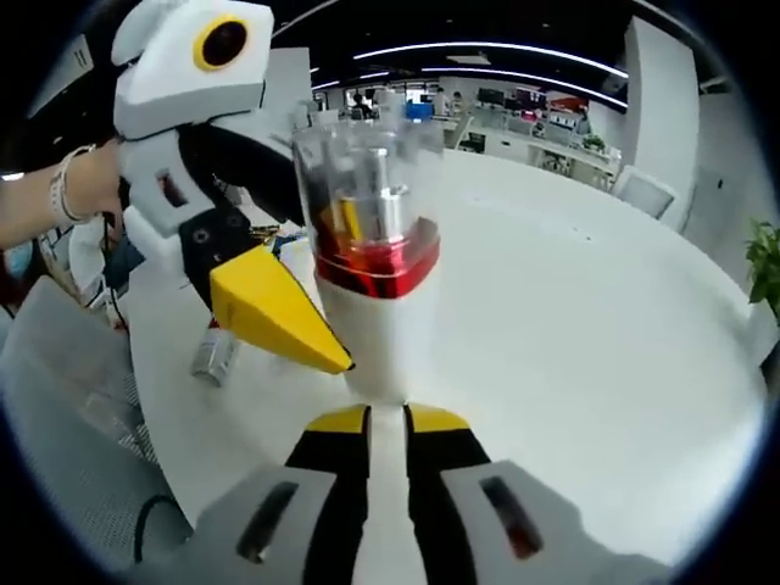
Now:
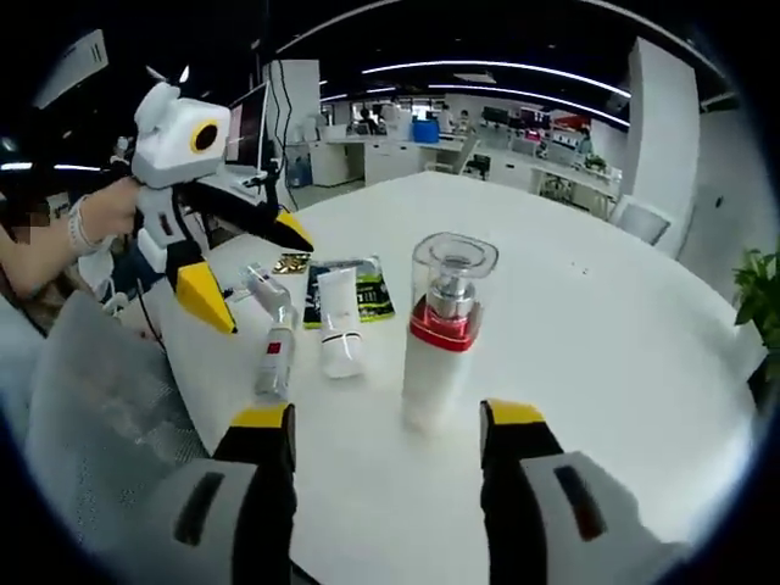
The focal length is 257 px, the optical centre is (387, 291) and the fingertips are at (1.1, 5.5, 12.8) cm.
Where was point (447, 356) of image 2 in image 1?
[380, 307]
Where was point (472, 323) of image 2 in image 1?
[417, 247]
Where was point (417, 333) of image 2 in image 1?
[329, 275]
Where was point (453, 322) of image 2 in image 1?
[381, 244]
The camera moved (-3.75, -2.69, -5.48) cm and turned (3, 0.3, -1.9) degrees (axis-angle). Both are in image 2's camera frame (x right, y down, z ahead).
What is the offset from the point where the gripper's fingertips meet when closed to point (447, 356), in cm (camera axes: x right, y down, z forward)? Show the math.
Same point in image 1: (380, 307)
Lens distortion: small
Without the rotation = (380, 307) rotated by (-3, -0.3, 1.9) degrees = (378, 320)
Shift in x = 378 - 447 = -69 px
Pixels from centre = 378 - 387 = -9 px
Depth = (focal length × move right - pixels from centre × move ahead) / shift = (257 × (-3.75) - (-9) × (-5.48)) / (-69) = (-963.75 - 49.32) / (-69) = -1013.07 / (-69) = 14.7 cm
Right of the camera ≈ 3.6 cm
Down from the camera ≈ 3.9 cm
From the fingertips = (right, down, depth) - fingertips = (3.6, 3.9, 14.7) - (1.1, 5.5, 12.8) = (2.5, -1.6, 1.9) cm
Would closing now pinch that exact spot? no
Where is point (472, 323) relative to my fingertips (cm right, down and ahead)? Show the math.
Same point in image 1: (417, 247)
Lens distortion: small
Without the rotation = (417, 247) rotated by (-3, -0.3, 1.9) degrees = (417, 262)
Shift in y = 262 - 323 = -61 px
Pixels from centre = 262 - 291 = -29 px
Depth = (focal length × move down - pixels from centre × move ahead) / shift = (257 × (-2.69) - (-29) × (-5.48)) / (-61) = (-691.33 - 158.92) / (-61) = -850.25 / (-61) = 13.9 cm
Right of the camera ≈ 4.8 cm
Down from the camera ≈ 1.8 cm
From the fingertips = (right, down, depth) - fingertips = (4.8, 1.8, 13.9) - (1.1, 5.5, 12.8) = (3.7, -3.7, 1.1) cm
Would closing now pinch that exact spot? no
